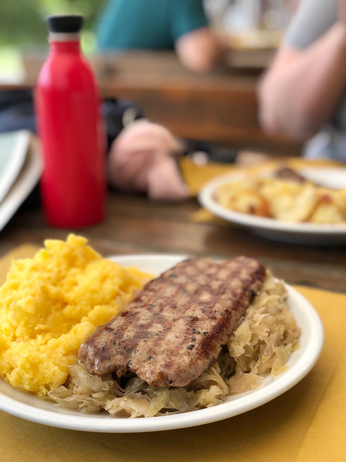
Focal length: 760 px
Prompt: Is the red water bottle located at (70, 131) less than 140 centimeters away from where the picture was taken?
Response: Yes.

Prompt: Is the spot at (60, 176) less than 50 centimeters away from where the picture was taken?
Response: No.

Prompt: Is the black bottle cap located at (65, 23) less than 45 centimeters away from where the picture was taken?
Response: No.

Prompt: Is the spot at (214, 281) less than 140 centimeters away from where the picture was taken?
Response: Yes.

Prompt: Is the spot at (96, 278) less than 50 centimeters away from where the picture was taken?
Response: No.

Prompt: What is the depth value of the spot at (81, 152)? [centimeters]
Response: Depth: 92.6 centimeters.

